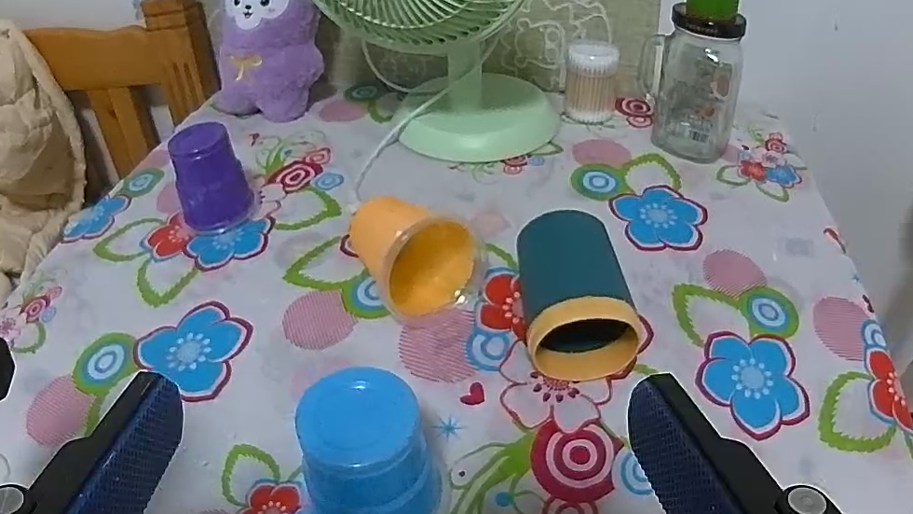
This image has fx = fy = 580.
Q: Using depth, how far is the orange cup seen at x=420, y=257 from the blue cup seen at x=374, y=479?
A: About 20.0 centimetres.
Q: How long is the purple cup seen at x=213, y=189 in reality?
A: About 9.3 centimetres.
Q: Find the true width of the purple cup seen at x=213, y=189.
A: About 5.8 centimetres.
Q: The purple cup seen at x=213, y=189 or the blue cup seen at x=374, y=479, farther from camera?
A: The purple cup.
